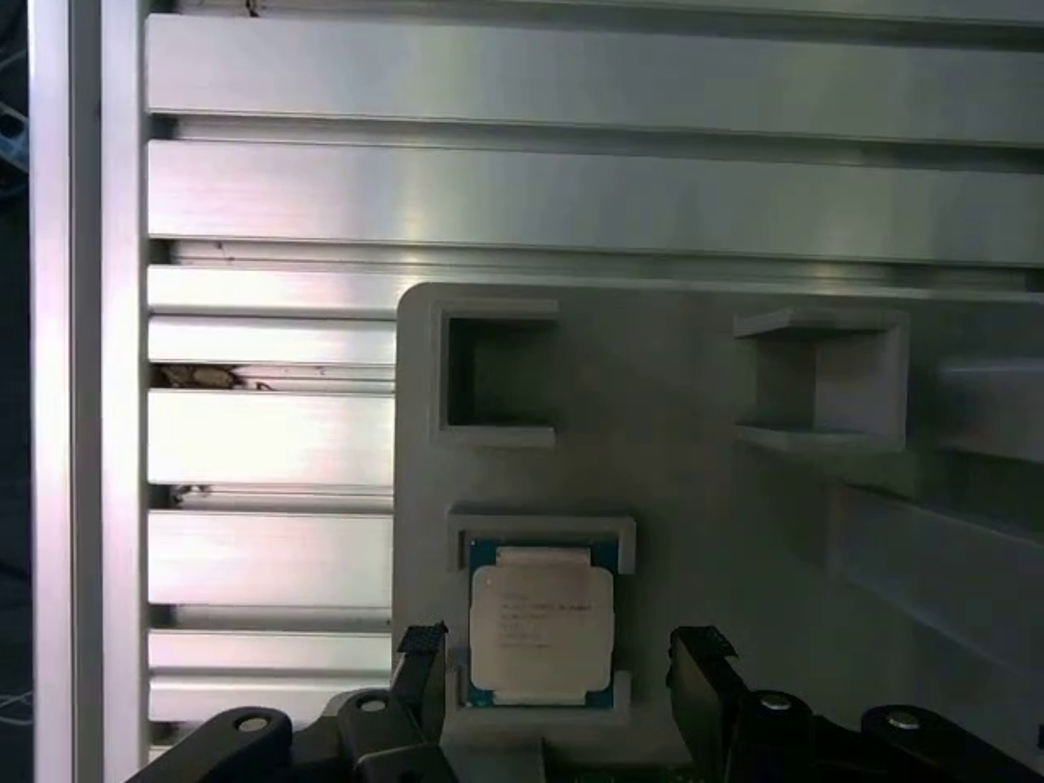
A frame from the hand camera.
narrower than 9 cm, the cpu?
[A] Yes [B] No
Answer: [A] Yes
